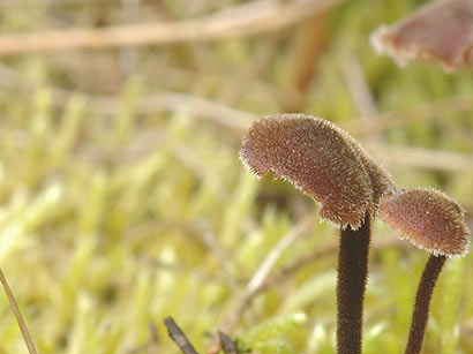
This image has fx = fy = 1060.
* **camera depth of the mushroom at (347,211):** 0.12 m
